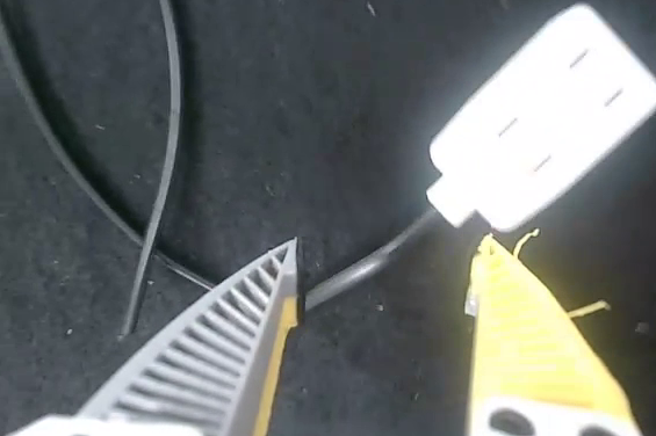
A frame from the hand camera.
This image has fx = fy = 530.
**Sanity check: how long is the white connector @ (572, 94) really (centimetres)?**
about 6 centimetres

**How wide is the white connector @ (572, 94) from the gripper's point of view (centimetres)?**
about 3 centimetres

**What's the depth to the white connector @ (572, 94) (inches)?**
about 5 inches

